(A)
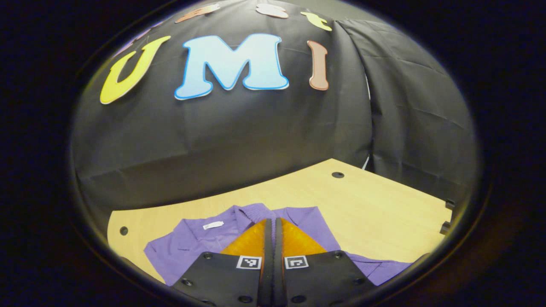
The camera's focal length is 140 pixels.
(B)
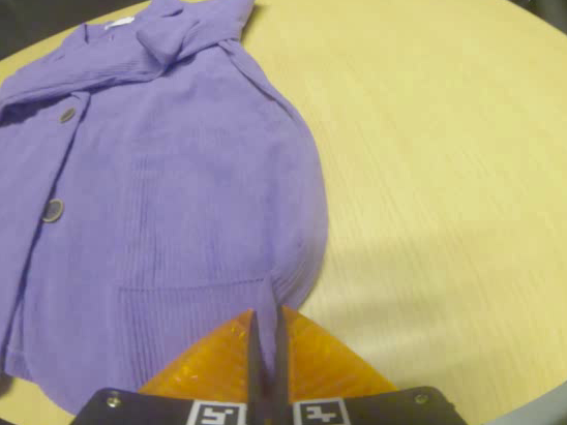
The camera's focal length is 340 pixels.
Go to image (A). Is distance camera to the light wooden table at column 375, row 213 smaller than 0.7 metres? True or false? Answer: true
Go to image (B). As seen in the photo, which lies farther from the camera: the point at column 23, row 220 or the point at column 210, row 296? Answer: the point at column 23, row 220
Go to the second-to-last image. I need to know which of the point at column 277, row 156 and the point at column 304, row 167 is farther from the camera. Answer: the point at column 304, row 167
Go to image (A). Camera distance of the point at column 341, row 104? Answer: 0.588 metres
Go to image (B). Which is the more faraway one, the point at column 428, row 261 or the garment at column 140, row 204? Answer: the garment at column 140, row 204
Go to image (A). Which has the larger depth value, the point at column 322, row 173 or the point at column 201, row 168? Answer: the point at column 322, row 173
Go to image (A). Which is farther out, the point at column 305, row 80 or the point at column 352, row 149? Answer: the point at column 352, row 149
